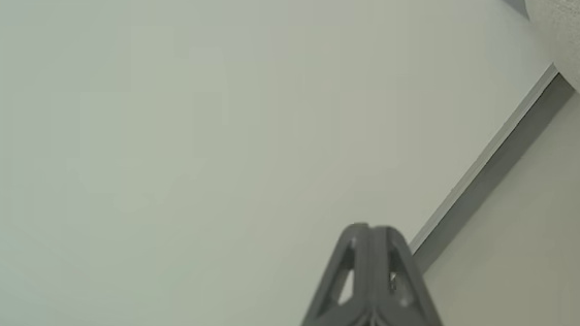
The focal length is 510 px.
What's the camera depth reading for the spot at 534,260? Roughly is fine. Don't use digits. seventy-two centimetres
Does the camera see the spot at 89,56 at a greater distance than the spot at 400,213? no
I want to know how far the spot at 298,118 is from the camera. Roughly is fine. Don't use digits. eighty centimetres
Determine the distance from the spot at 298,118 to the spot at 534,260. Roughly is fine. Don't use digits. forty-two centimetres
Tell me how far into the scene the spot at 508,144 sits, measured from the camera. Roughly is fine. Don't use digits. eighty-three centimetres
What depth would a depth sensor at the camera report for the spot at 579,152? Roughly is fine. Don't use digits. seventy-four centimetres
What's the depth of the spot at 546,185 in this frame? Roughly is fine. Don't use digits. seventy-seven centimetres
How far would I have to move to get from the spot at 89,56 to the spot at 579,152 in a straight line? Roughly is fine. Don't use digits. seventy-three centimetres
